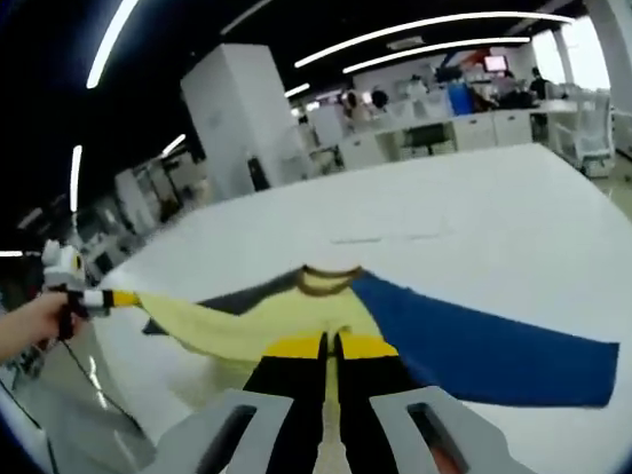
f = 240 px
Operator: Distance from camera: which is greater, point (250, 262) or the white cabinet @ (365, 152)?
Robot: The white cabinet @ (365, 152).
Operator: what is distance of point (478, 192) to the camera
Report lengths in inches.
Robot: Approximately 20.5 inches.
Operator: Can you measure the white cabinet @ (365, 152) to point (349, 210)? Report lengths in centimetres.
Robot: Approximately 181.7 centimetres.
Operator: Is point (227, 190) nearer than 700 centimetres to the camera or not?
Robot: Yes.
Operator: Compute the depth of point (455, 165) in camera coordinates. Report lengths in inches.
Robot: Approximately 29.1 inches.
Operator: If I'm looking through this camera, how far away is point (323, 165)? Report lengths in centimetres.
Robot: Approximately 344.8 centimetres.
